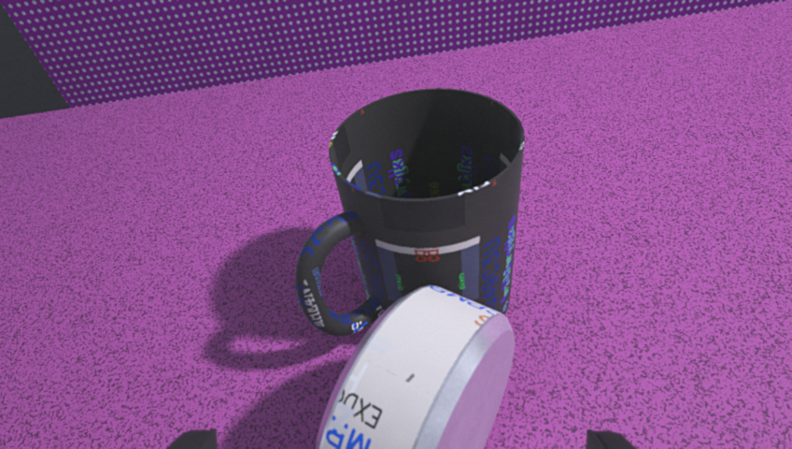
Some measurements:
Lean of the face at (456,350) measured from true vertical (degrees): 82°
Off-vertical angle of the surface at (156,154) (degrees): 90°
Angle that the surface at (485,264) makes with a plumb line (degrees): 0°
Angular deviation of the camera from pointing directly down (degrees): 46°
